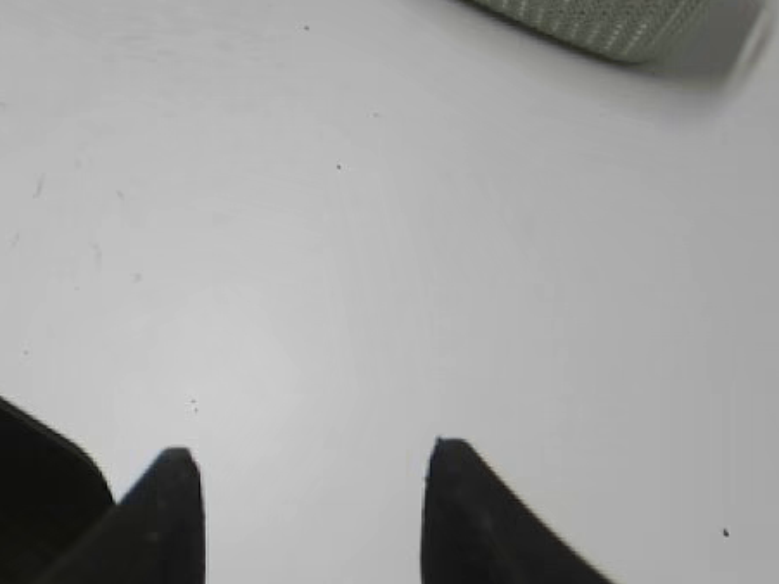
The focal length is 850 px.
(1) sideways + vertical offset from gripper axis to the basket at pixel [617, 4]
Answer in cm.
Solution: right by 16.1 and up by 4.6
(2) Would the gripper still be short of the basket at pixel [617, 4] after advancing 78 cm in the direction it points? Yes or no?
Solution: no
